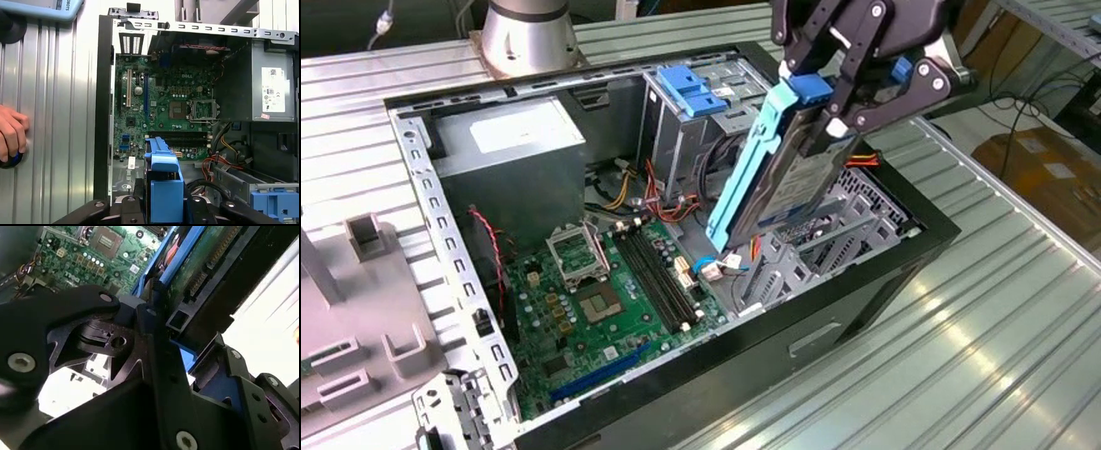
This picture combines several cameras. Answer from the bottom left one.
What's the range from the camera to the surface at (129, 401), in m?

around 0.079 m

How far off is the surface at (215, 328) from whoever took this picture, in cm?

around 13.3 cm

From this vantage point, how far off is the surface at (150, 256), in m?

around 0.417 m

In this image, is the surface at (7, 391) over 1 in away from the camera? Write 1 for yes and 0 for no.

1

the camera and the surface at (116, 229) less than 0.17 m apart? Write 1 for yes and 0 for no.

0

